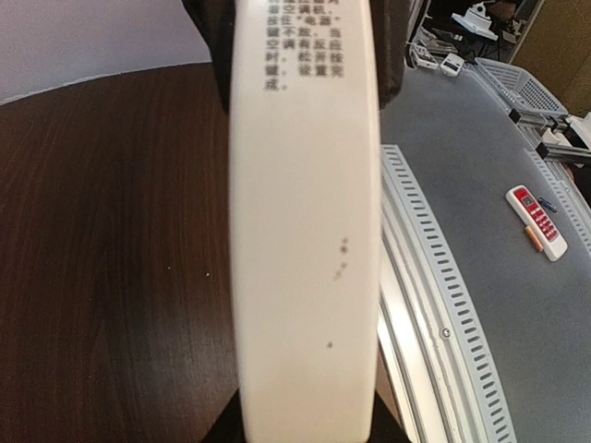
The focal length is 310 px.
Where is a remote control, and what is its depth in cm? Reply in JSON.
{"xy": [306, 231], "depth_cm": 5.4}
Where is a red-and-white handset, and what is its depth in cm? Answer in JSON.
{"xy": [537, 221], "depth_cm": 38.7}
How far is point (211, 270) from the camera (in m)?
0.303
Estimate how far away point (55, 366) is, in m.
0.220
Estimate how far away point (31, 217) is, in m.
0.298
